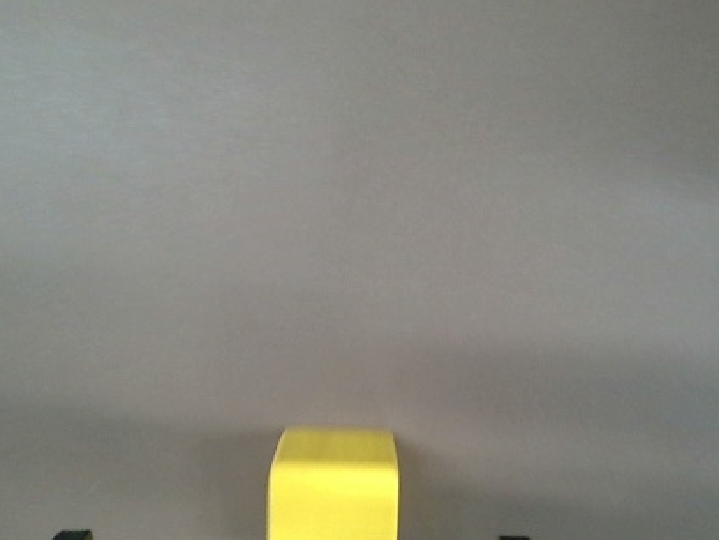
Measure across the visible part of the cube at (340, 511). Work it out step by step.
Real size ~ 4.9 cm
Edges: (266, 511), (399, 511)
Apparent size = 399 - 266 = 133 px
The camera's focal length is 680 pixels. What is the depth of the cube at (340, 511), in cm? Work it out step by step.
Distance from the camera = focal length * real size / apparent size = 680 * 4.9 / 133 = 25.1 cm
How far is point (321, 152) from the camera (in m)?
0.289
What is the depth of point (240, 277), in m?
0.297
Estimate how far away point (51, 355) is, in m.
0.304
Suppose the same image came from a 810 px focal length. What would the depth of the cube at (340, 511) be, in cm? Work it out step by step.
Distance from the camera = focal length * real size / apparent size = 810 * 4.9 / 133 = 29.8 cm
